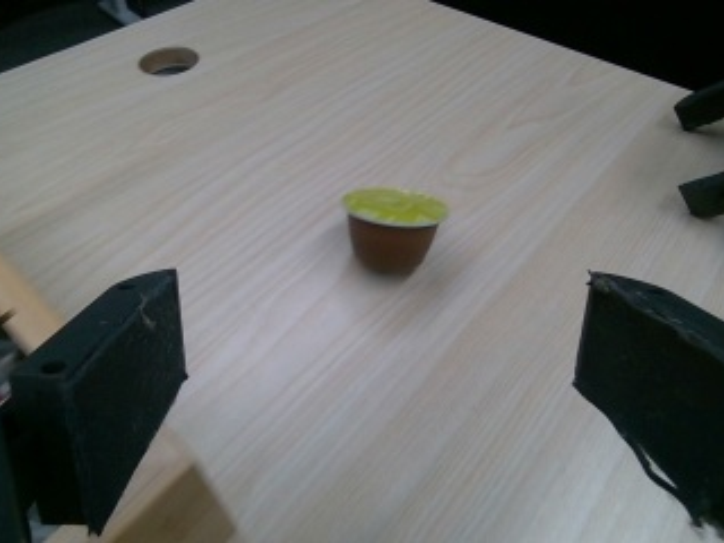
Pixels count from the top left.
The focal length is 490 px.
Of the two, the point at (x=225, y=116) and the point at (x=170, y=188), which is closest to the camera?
point at (x=170, y=188)
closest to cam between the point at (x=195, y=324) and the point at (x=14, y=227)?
point at (x=195, y=324)
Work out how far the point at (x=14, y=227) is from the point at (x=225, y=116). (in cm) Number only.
15.6
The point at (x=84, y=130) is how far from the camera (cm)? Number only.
33.7
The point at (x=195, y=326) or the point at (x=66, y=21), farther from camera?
point at (x=66, y=21)
